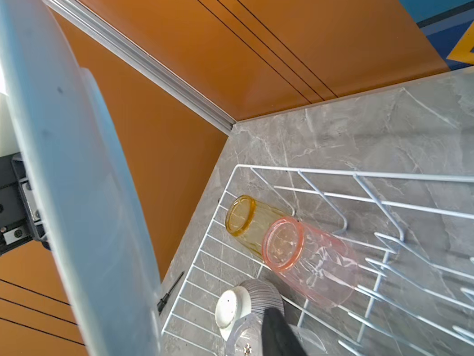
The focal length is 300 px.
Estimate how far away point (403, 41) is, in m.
0.44
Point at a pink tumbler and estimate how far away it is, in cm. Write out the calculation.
Location: (306, 254)
Edges: (292, 287), (328, 233)
Size in the image = √((328 - 292)² + (287 - 233)²) = 65 px
Actual size ≈ 7.2 cm
Distance = focal length × actual size / size in the image = 300 × 7.2 / 65 = 33.2 cm
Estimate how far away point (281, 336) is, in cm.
7.9
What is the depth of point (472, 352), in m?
0.27
